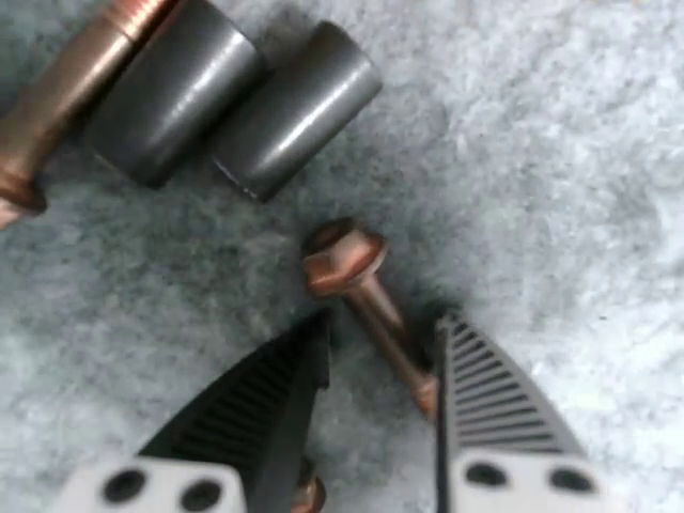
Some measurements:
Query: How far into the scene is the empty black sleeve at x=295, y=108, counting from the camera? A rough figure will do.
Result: 4 in
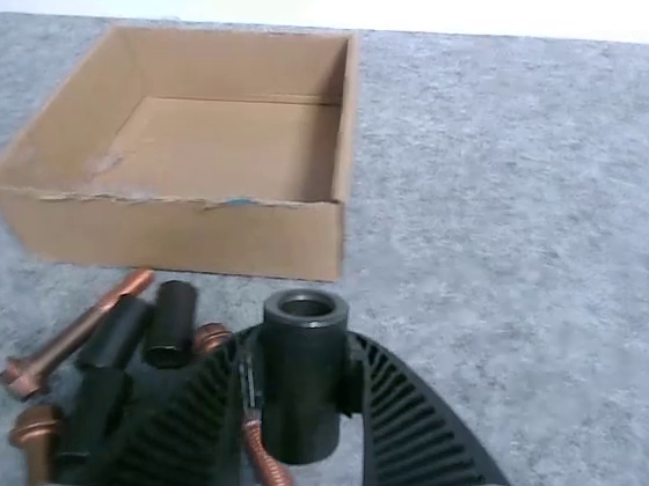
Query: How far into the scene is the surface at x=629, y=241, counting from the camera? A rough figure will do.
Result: 10 in
